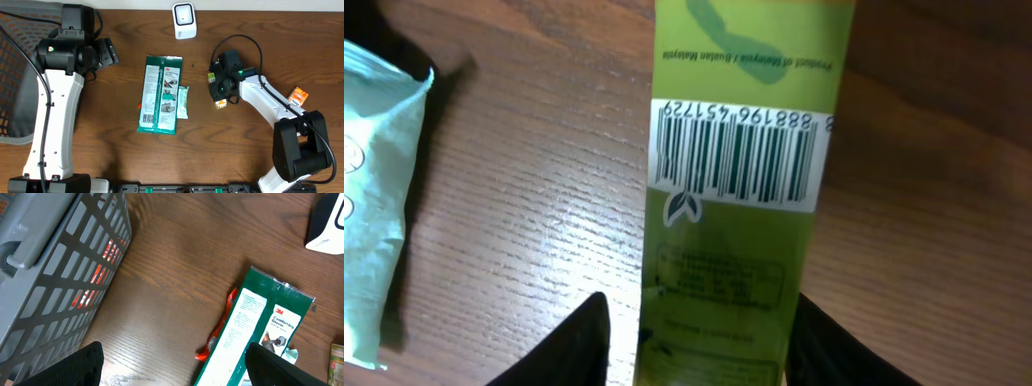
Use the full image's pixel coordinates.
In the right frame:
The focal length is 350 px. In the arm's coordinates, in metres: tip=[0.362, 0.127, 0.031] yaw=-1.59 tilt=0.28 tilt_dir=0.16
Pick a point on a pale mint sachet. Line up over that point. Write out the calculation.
Pale mint sachet: pixel (375, 193)
Spot straight below the gripper: (683, 319)
Error right in the picture: about -0.107 m
Error up in the picture: about 0.030 m
Picture right, in the arm's axes = (cos(yaw), sin(yaw)) = (cos(-1.59), sin(-1.59)) = (-0.019, -1.000)
Picture up, in the arm's axes = (-sin(yaw), cos(yaw)) = (1.000, -0.019)
Move = error right * picture right + error up * picture up = -0.107 * (-0.019, -1.000) + 0.030 * (1.000, -0.019) = (0.032, 0.106) m
New position = tip + move = (0.362, 0.127) + (0.032, 0.106) = (0.394, 0.233) m
Length of the move = sqrt(0.032^2 + 0.106^2) = 0.111 m
Lined up before moving (within 0.02 m)? 0.111 >= 0.02, so no
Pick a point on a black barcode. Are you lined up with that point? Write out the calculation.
Black barcode: pixel (736, 157)
Spot straight below the gripper: (683, 319)
Error right in the picture: about 0.011 m
Error up in the picture: about 0.045 m
Picture right, in the arm's axes = (cos(yaw), sin(yaw)) = (cos(-1.59), sin(-1.59)) = (-0.019, -1.000)
Picture up, in the arm's axes = (-sin(yaw), cos(yaw)) = (1.000, -0.019)
Move = error right * picture right + error up * picture up = 0.011 * (-0.019, -1.000) + 0.045 * (1.000, -0.019) = (0.045, -0.012) m
New position = tip + move = (0.362, 0.127) + (0.045, -0.012) = (0.407, 0.115) m
Length of the move = sqrt(0.045^2 + (-0.012)^2) = 0.047 m
Lined up (within 0.02 m)? 0.047 >= 0.02, so no
